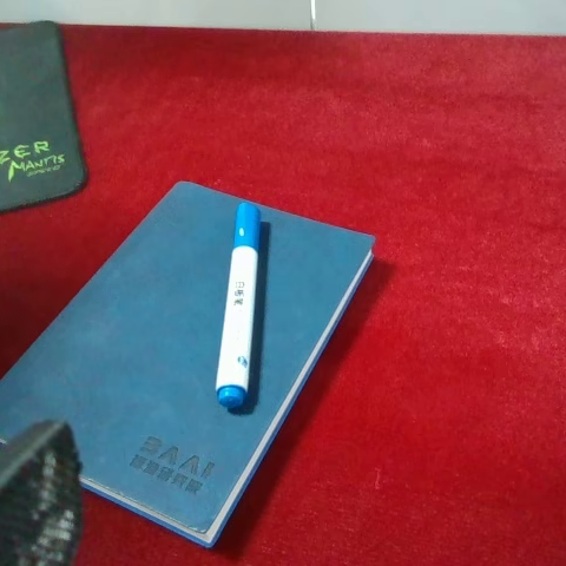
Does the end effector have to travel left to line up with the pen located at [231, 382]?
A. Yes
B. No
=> A. Yes
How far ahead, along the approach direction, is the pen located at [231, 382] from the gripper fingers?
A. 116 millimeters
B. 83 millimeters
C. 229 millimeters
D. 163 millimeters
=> C. 229 millimeters
